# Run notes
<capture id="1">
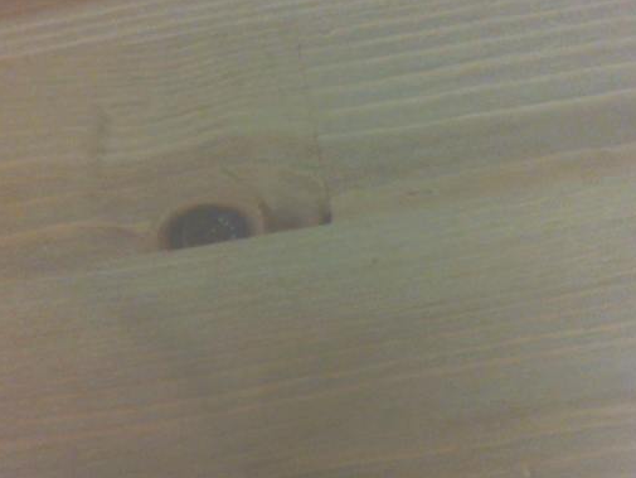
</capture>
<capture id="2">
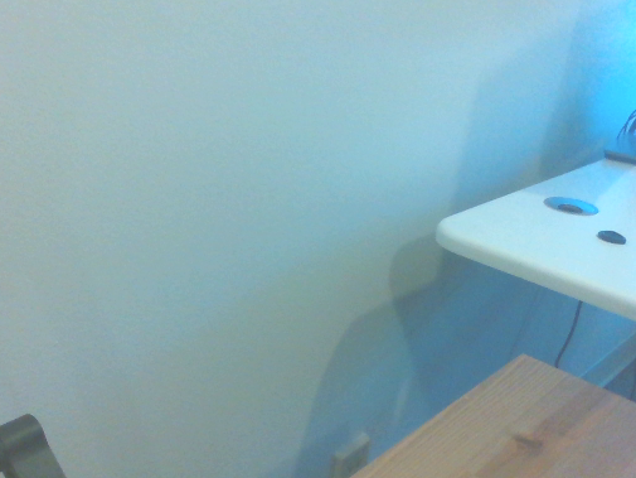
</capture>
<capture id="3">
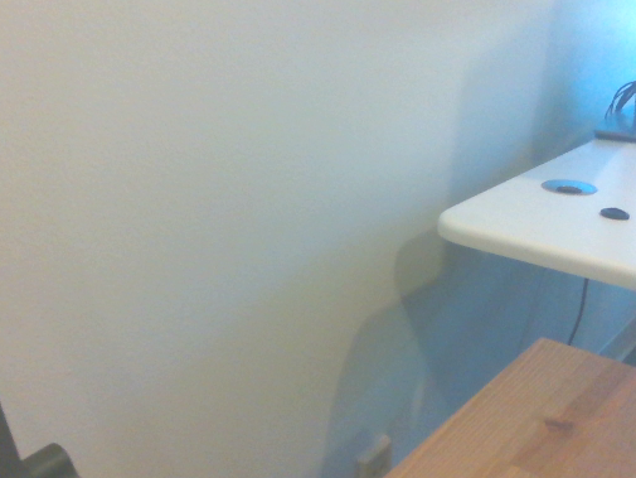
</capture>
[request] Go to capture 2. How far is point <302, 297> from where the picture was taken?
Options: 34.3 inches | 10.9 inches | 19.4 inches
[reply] 34.3 inches
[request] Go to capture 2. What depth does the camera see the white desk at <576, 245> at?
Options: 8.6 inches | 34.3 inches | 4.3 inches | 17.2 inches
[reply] 34.3 inches
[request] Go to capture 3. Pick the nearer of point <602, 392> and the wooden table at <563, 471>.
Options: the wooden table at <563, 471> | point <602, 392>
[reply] the wooden table at <563, 471>
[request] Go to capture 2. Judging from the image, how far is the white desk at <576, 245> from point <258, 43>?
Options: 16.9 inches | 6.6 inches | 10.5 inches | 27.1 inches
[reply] 16.9 inches
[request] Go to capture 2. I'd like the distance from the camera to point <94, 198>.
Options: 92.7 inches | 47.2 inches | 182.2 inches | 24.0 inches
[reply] 24.0 inches
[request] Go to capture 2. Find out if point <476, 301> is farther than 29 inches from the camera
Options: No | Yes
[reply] Yes
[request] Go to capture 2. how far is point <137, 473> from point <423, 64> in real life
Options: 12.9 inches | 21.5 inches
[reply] 21.5 inches
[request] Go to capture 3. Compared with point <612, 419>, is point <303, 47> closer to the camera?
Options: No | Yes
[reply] No
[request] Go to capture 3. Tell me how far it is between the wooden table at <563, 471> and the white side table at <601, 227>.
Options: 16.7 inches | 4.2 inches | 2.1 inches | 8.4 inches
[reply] 16.7 inches
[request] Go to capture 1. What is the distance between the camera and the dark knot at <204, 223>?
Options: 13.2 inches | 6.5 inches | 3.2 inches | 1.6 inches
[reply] 6.5 inches
